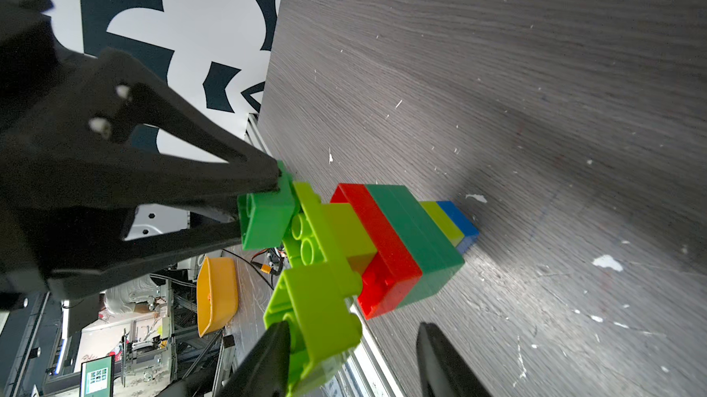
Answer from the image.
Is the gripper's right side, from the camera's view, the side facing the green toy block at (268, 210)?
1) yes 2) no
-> 2
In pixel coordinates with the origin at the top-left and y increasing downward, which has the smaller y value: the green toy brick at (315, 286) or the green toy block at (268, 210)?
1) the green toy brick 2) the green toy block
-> 2
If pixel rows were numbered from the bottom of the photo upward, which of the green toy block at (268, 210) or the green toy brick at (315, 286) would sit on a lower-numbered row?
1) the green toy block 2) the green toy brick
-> 2
